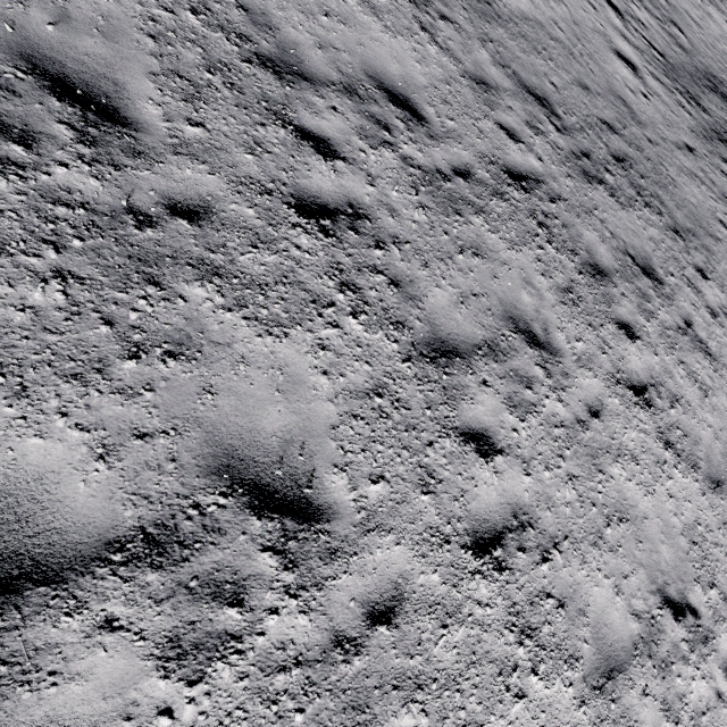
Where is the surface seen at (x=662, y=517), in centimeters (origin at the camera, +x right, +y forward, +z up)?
(438, 532, -225)

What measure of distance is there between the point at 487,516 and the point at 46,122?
5.67 meters

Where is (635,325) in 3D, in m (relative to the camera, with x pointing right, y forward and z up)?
(4.85, 6.48, 0.68)

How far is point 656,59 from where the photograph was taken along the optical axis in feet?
40.9

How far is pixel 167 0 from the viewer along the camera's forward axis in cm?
419

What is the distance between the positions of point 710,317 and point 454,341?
7303mm

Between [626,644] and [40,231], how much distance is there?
7436 mm

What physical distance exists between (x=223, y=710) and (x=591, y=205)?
9.01m

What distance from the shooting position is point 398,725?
119 inches

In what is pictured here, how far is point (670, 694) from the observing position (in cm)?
454

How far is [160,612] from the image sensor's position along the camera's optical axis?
255 cm

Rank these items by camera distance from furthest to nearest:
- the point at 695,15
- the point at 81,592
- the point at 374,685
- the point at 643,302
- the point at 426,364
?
1. the point at 695,15
2. the point at 643,302
3. the point at 426,364
4. the point at 374,685
5. the point at 81,592

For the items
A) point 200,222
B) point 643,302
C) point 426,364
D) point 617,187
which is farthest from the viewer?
point 617,187

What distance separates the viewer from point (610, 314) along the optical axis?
624 cm

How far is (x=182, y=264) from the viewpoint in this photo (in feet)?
10.9

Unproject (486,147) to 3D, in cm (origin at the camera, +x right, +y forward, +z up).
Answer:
(209, 616, 367)

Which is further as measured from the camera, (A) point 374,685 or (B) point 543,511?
(B) point 543,511

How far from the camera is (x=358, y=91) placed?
17.0ft

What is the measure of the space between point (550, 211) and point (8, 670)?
820 centimetres

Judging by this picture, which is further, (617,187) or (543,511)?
(617,187)

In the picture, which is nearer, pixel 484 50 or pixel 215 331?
pixel 215 331

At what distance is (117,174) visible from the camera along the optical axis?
3.31 metres

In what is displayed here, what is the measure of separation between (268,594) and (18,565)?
163 cm
